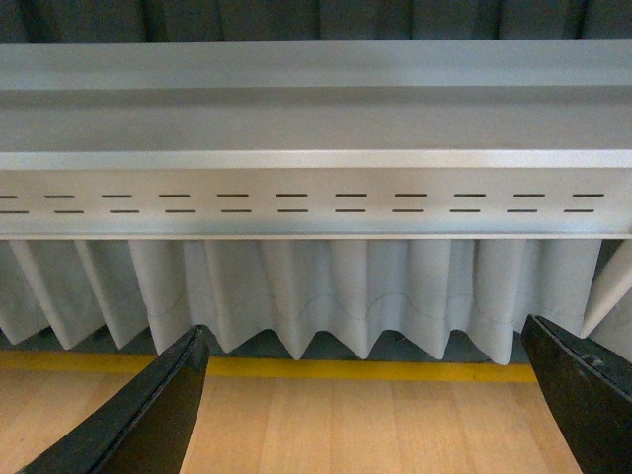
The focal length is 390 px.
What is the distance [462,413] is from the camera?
69.8 centimetres

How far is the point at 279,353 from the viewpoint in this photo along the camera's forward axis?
0.796 meters

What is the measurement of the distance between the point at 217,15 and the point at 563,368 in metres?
0.595

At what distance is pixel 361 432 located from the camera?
0.677 m

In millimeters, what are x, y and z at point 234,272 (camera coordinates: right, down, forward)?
(-151, 56, 725)

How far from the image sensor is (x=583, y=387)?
0.254ft

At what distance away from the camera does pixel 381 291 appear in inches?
29.79

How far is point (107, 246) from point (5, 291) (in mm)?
275

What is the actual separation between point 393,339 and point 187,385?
79.0 centimetres

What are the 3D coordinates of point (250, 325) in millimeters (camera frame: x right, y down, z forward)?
(-134, 170, 800)

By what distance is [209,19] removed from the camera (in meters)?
0.536

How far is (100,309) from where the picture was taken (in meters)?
0.802

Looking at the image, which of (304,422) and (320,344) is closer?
(304,422)

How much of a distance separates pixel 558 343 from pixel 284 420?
2.246ft

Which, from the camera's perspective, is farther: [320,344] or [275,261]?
[320,344]

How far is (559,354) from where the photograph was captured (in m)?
0.084

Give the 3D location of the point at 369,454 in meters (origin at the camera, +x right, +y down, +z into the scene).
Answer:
(0.088, 0.352, 0.646)

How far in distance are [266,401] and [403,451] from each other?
253mm

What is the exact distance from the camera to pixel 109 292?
0.744m

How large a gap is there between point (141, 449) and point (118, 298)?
78.3 cm
